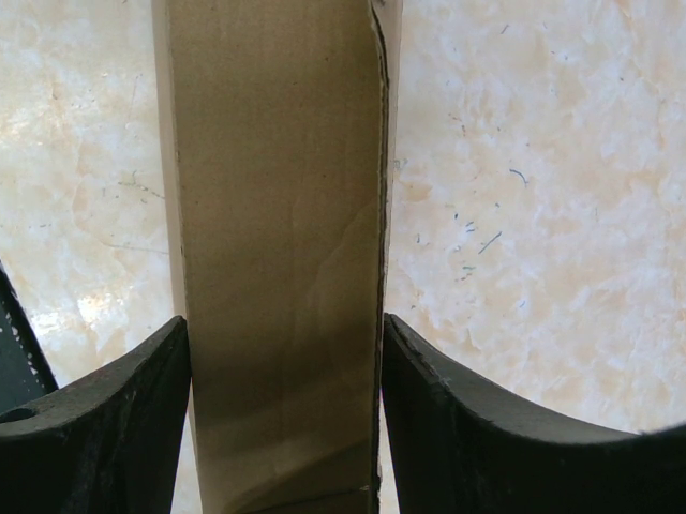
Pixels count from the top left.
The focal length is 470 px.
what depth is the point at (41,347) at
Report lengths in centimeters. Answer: About 28.4 cm
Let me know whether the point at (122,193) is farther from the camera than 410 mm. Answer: No
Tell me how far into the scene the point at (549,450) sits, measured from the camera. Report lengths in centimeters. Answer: About 5.0 cm
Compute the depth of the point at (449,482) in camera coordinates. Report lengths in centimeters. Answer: About 7.9 cm
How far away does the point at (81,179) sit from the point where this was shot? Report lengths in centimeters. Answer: About 26.8 cm
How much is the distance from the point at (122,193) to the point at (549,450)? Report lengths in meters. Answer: About 0.284 m
